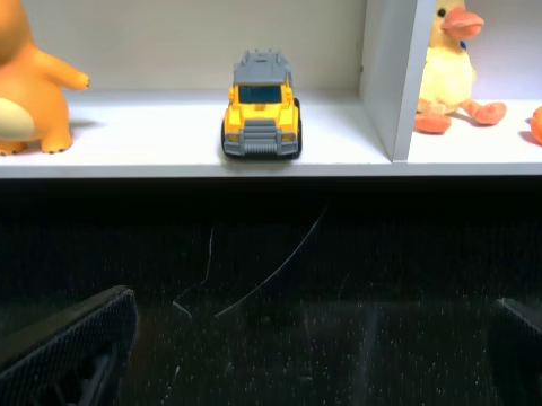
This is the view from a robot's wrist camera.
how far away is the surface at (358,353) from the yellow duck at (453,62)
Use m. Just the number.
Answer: 0.270
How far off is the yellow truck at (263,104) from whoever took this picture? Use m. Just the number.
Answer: 0.283
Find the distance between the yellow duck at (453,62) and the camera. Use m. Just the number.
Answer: 0.328
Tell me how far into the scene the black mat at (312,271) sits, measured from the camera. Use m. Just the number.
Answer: 0.322
